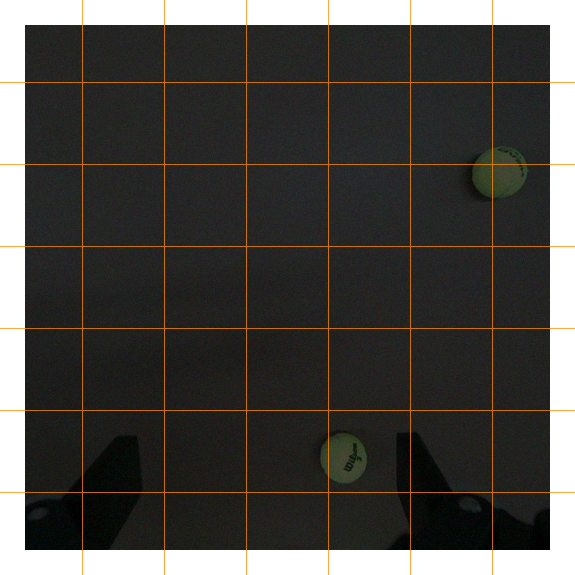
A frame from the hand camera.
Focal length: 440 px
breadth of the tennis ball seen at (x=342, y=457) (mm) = 68
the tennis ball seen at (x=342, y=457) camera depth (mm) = 610
